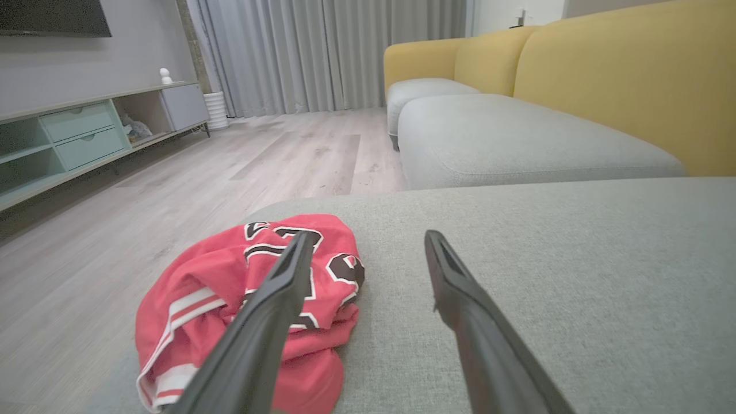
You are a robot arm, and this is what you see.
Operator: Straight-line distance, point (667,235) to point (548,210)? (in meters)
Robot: 0.114 meters
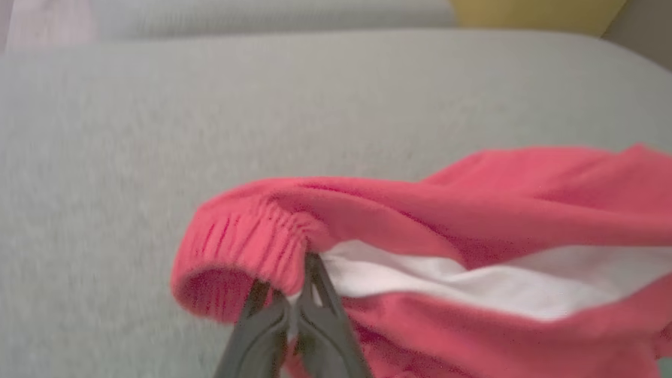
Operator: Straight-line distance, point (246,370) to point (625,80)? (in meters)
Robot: 0.525 meters
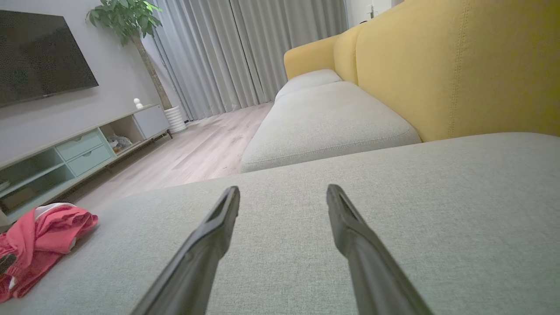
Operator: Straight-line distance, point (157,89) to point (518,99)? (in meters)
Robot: 3.703 meters
